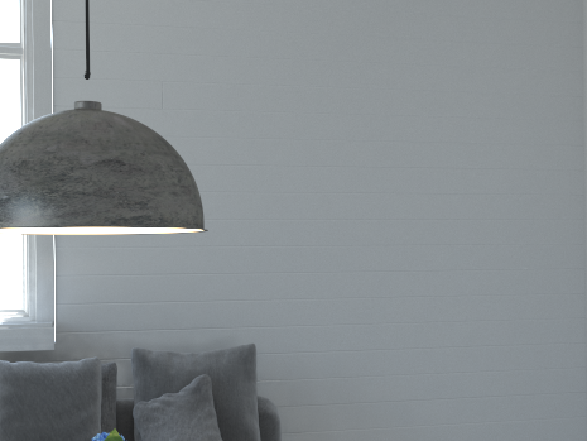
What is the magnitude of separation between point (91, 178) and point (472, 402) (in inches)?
166

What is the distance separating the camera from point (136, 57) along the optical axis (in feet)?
20.1

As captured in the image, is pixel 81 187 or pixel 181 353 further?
pixel 181 353

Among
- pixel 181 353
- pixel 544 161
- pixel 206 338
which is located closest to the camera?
pixel 181 353

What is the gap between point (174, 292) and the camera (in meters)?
6.11

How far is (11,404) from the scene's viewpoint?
531cm

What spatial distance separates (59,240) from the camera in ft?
19.7

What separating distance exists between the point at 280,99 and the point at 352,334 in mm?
1371

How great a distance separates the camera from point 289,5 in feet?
20.7

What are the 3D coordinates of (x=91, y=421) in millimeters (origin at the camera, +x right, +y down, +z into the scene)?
(-947, 948, 5358)

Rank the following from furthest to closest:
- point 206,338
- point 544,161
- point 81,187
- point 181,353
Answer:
point 544,161 > point 206,338 > point 181,353 > point 81,187

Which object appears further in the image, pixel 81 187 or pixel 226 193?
pixel 226 193

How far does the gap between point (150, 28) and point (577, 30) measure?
99.0 inches

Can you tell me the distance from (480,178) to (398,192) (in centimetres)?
51

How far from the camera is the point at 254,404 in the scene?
568 cm

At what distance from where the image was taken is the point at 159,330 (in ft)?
20.0

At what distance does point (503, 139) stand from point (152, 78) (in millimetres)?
2038

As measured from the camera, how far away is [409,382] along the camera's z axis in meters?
6.35

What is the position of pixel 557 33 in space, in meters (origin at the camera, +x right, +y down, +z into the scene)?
(1.57, -1.12, 6.62)

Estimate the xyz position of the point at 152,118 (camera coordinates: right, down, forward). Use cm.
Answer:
(-75, -55, 613)

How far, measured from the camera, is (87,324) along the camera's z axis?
6.02m

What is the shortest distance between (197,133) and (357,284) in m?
1.22

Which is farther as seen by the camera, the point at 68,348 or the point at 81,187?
the point at 68,348
